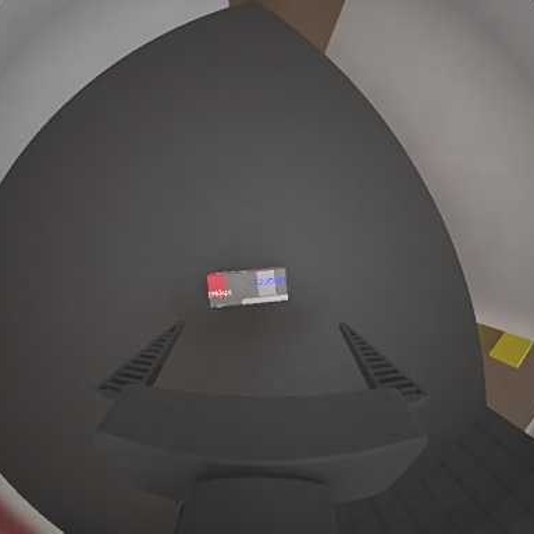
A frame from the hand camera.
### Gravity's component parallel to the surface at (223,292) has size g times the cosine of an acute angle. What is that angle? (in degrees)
90°

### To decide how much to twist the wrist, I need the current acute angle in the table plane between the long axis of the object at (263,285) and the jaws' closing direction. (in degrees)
6°

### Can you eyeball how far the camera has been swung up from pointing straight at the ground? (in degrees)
5°

